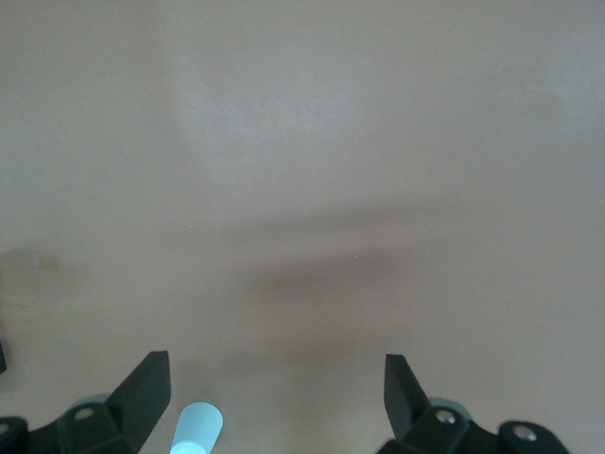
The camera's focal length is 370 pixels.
Operator: The surface at 378,295 is how far from the camera in cm? Return JSON.
Robot: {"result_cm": 60.3}
Operator: From the camera, how far is the surface at 50,244 in cm? Return JSON.
Robot: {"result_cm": 57.5}
Operator: Could you estimate how far the light blue cup seen at 196,427 is from the camera in cm? Return JSON.
Robot: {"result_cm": 58.3}
Operator: Let me know the depth of the surface at 427,272. Answer in cm. Return JSON.
Robot: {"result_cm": 59.7}
Operator: Distance between the surface at 100,389 and the light blue cup seen at 196,427 please
Answer in cm. Return JSON.
Robot: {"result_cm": 18.6}
Operator: What's the depth of the surface at 462,207 in this frame in cm? Return JSON.
Robot: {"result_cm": 57.8}
Operator: what depth is the surface at 100,389 at
Answer in cm. Return JSON.
Robot: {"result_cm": 62.4}
